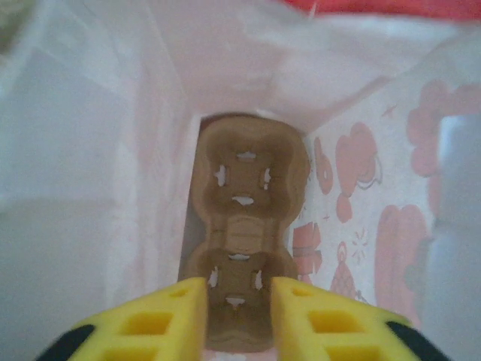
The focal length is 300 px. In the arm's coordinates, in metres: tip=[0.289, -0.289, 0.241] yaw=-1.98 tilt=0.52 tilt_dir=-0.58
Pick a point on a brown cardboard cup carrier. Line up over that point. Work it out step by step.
Brown cardboard cup carrier: at (244, 226)
Going straight down, the gripper lands at: (218, 230)
Gap right in the picture ~ 0.023 m
Gap up in the picture ~ 0.005 m
Picture right, in the arm's axes = (cos(yaw), sin(yaw)) = (cos(-1.98), sin(-1.98)) = (-0.398, -0.917)
Picture up, in the arm's axes = (-sin(yaw), cos(yaw)) = (0.917, -0.398)
Move = gap right * picture right + gap up * picture up = 0.023 * (-0.398, -0.917) + 0.005 * (0.917, -0.398) = (-0.005, -0.023) m
New position = tip + move = (0.289, -0.289) + (-0.005, -0.023) = (0.284, -0.312) m
Length of the move = sqrt((-0.005)**2 + (-0.023)**2) = 0.024 m
Lined up before the move (within 0.02 m)? 0.024 >= 0.02, so no
